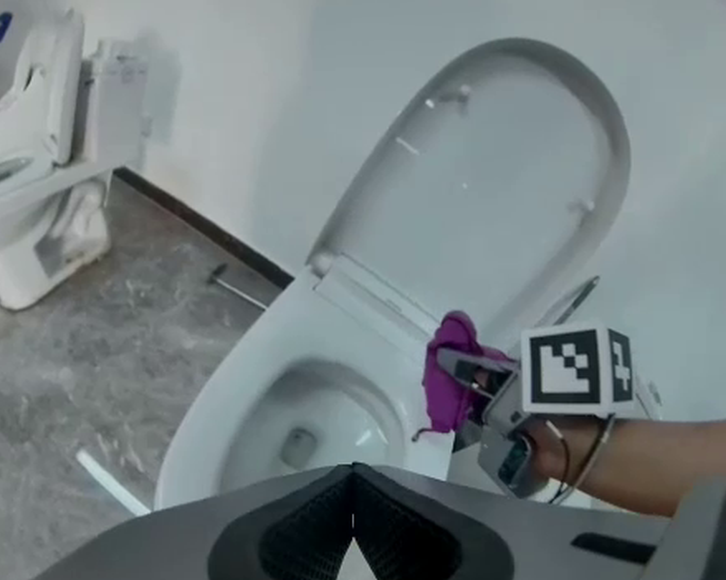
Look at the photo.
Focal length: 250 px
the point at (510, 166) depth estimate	36.0 cm
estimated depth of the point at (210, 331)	77.2 cm
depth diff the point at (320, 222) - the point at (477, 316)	41.1 cm
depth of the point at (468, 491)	6.8 cm
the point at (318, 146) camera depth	75.3 cm
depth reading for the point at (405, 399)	38.5 cm
